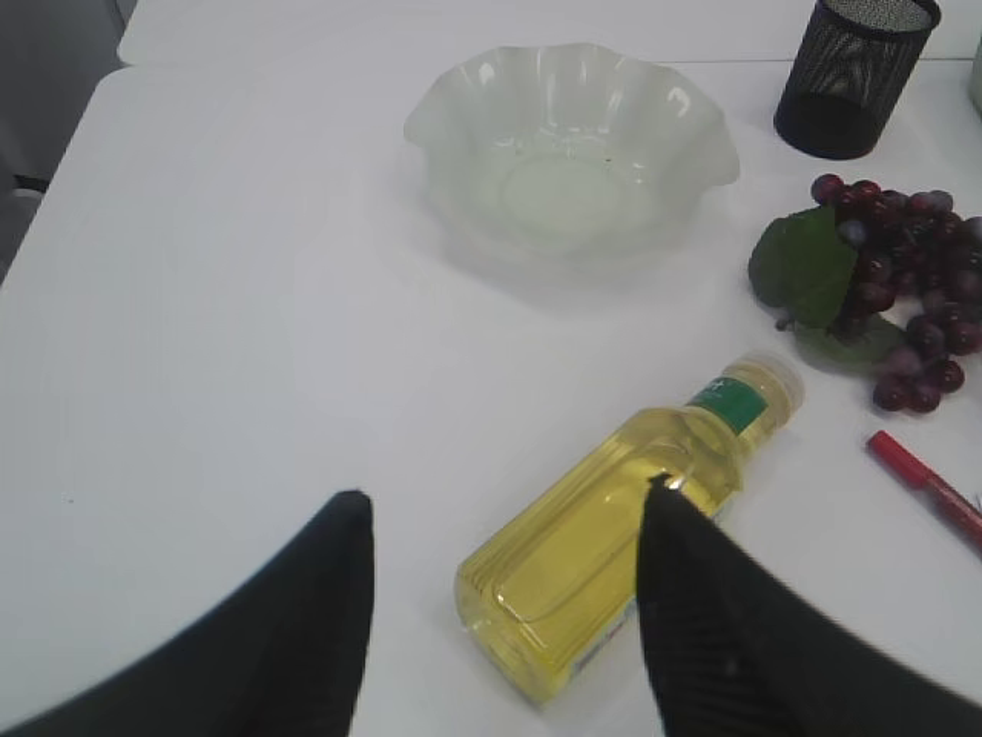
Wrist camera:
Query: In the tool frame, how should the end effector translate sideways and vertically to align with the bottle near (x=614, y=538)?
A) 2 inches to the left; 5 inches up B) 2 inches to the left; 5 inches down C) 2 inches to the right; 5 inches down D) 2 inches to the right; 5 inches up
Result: C) 2 inches to the right; 5 inches down
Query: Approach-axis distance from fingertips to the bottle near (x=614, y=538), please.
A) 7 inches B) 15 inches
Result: A) 7 inches
